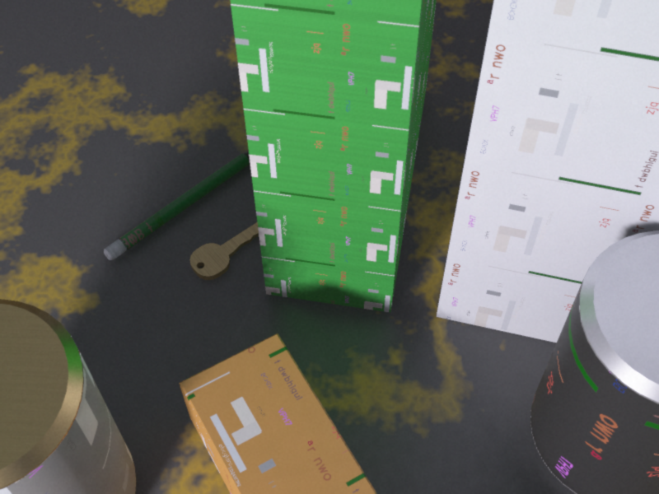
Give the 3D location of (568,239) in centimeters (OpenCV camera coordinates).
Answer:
(9.7, -0.3, 37.6)

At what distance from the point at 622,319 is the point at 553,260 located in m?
0.068

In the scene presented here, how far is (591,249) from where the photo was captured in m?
0.377

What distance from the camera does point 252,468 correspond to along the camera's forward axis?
37.1 centimetres

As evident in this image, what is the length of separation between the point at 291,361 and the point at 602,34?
7.41 inches

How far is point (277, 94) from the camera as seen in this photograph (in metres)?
0.338

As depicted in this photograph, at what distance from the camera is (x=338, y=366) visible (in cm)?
43.9

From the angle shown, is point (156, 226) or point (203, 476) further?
point (156, 226)

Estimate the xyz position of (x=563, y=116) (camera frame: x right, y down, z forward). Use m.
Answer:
(0.081, -0.045, 0.320)

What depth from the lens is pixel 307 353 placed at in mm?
443

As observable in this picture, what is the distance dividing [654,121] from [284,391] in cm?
18.1

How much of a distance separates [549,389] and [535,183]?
0.288ft

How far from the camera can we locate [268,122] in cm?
35.1

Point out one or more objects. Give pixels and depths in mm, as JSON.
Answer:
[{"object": "key", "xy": [220, 254], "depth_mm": 470}]

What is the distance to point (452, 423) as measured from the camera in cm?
42.3

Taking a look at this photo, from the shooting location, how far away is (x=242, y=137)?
518mm

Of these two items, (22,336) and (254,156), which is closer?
(22,336)
